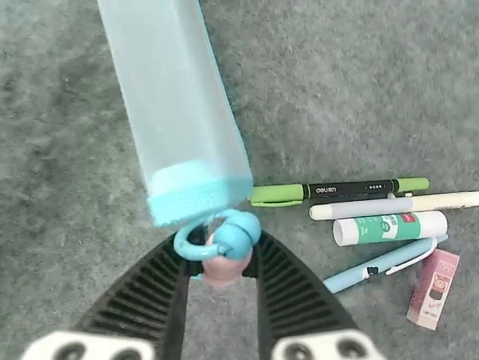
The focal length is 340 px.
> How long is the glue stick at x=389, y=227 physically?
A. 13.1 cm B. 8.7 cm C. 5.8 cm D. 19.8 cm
B.
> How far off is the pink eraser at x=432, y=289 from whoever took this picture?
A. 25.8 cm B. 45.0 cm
A.
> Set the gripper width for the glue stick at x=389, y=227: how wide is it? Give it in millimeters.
18 mm.
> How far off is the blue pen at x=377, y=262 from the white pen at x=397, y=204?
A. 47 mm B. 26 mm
A.
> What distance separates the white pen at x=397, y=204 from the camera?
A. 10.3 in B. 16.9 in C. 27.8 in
A.
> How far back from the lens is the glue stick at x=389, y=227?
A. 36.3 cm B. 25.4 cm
B.
